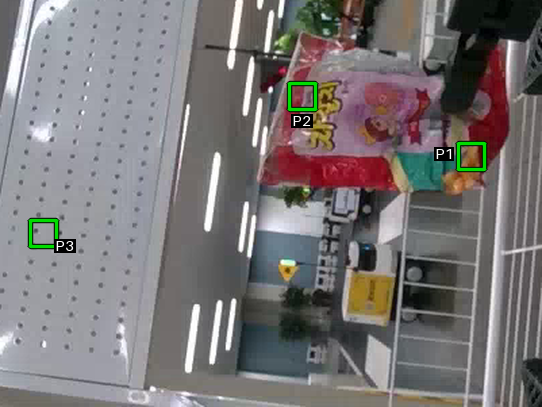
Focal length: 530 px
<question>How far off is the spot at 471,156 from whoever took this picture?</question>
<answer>around 44.6cm</answer>
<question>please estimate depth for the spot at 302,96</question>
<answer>around 50.2cm</answer>
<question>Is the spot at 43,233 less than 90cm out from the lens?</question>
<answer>yes</answer>
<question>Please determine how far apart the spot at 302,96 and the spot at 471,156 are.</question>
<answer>around 16.4cm</answer>
